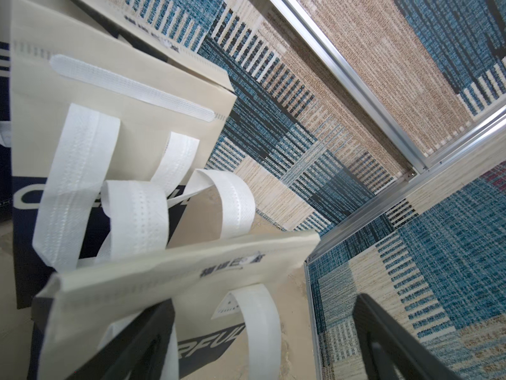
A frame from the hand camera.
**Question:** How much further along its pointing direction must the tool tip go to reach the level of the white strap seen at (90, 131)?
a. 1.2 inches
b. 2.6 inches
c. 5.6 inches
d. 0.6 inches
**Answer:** b. 2.6 inches

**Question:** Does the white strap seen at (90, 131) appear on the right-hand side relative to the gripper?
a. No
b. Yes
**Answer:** a. No

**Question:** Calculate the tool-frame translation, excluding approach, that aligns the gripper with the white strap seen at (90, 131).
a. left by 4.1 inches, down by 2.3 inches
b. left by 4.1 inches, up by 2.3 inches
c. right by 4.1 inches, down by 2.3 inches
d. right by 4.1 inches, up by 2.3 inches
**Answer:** b. left by 4.1 inches, up by 2.3 inches

